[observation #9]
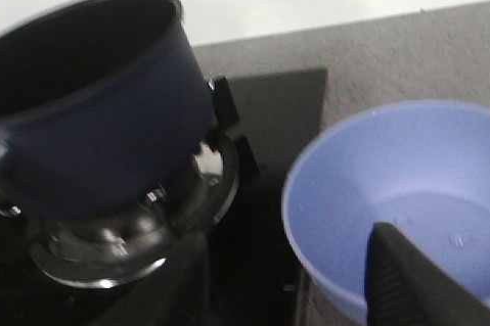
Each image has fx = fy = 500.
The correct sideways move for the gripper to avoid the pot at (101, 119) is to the right.
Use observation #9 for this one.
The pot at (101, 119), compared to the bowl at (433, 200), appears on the left side in the image.
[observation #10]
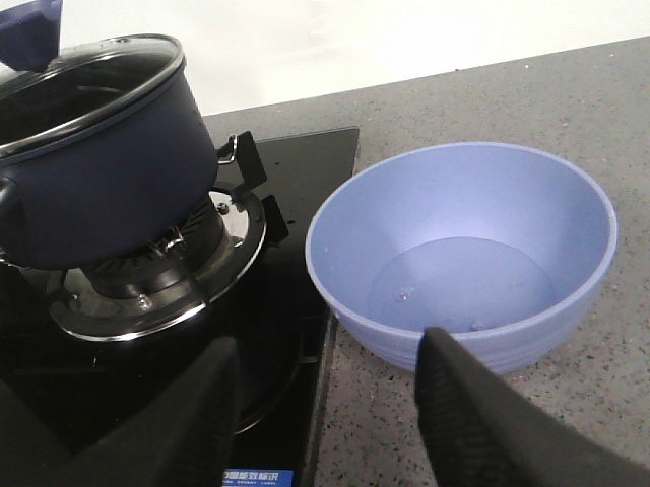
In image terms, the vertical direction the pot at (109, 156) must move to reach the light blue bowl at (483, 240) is down.
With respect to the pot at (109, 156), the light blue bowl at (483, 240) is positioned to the right in the frame.
